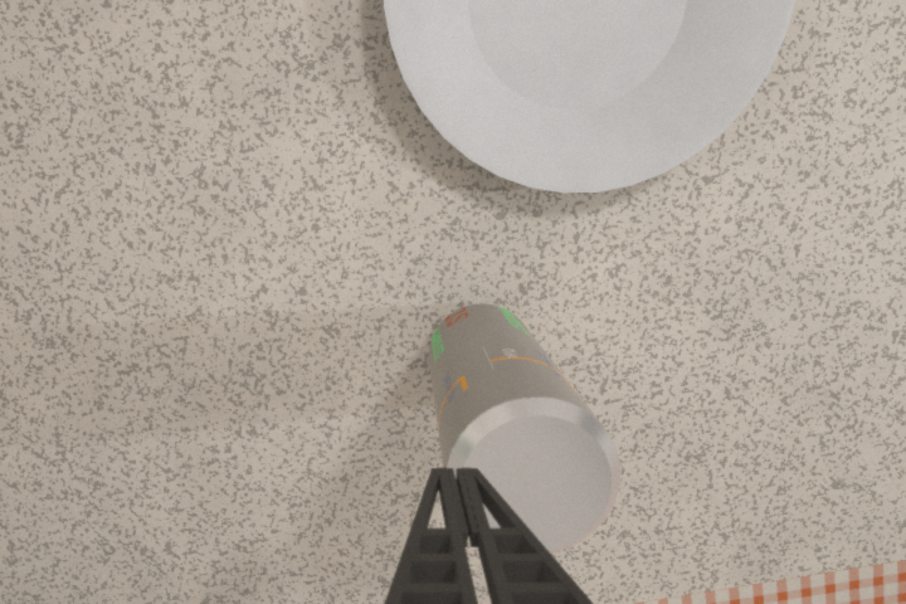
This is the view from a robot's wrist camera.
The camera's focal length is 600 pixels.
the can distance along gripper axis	0.8 in
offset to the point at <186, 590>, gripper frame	left by 5.2 in, down by 6.2 in and forward by 6.4 in
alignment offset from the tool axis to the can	right by 0.9 in and up by 0.1 in
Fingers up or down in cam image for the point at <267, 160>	up
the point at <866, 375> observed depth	12.2 in
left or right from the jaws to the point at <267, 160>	left
